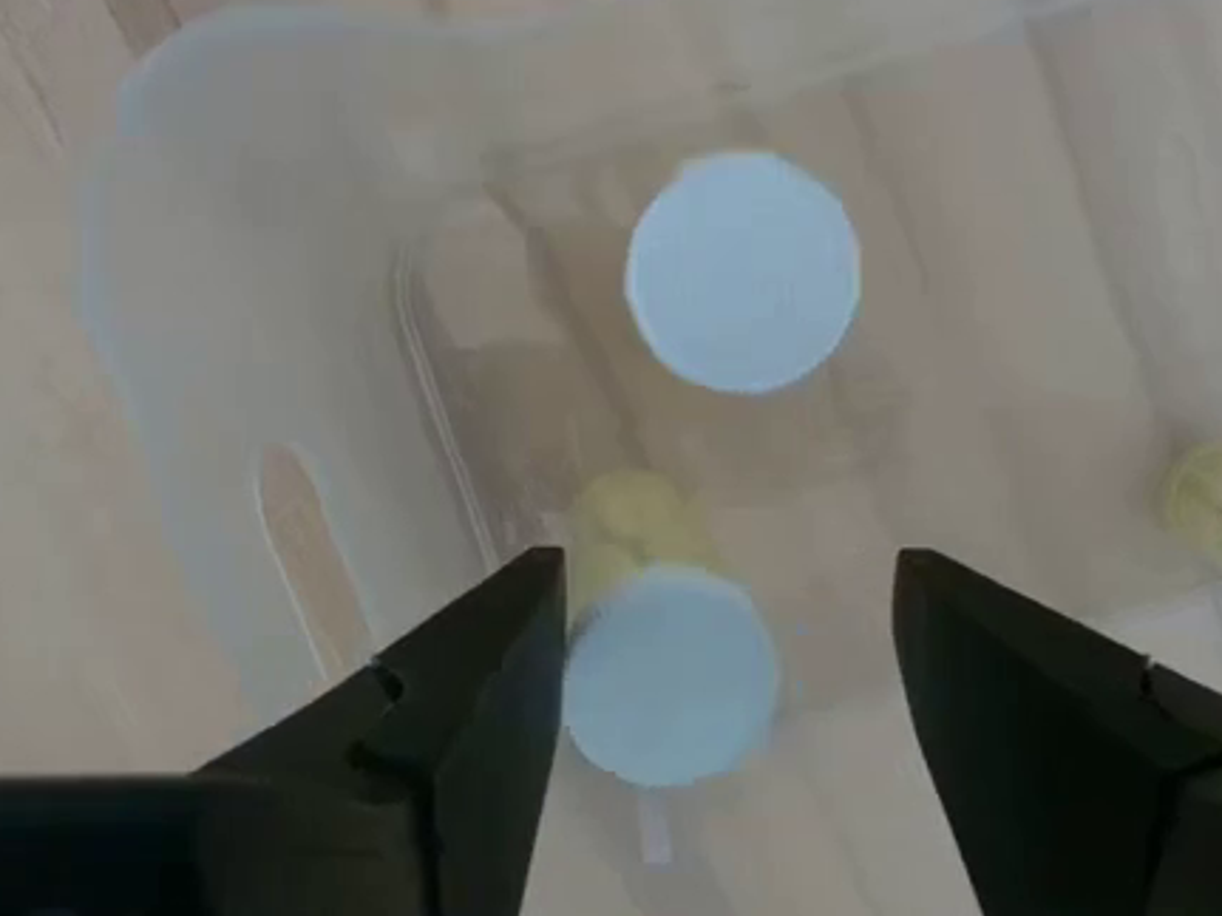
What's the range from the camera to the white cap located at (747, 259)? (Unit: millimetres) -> 102
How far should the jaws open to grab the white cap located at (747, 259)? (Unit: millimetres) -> 26
